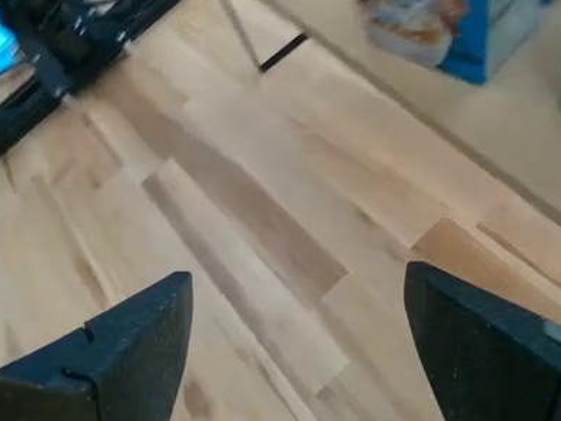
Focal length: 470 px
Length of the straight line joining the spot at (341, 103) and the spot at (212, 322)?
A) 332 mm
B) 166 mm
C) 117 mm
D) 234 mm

D) 234 mm

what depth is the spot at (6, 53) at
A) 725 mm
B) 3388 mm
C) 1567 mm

A) 725 mm

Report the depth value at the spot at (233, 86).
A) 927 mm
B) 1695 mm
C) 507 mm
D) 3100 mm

C) 507 mm

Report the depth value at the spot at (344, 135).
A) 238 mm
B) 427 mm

B) 427 mm

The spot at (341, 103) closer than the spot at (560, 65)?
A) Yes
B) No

B) No

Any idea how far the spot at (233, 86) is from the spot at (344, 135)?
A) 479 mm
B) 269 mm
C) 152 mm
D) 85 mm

C) 152 mm

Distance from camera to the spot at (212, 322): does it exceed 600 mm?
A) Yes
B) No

B) No

